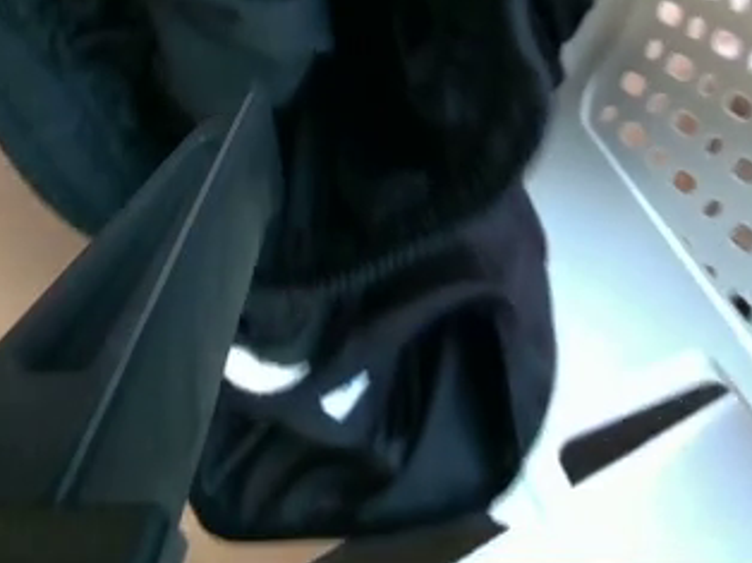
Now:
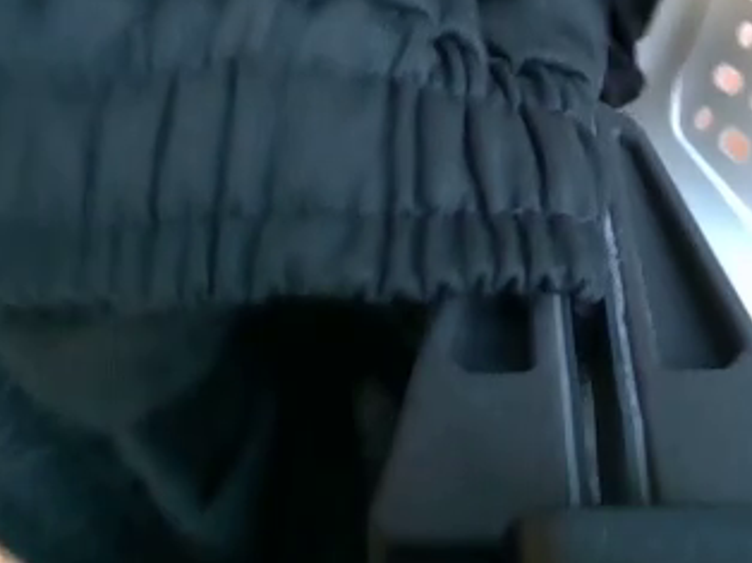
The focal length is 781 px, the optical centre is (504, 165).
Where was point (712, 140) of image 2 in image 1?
[614, 129]
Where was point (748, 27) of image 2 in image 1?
[656, 43]
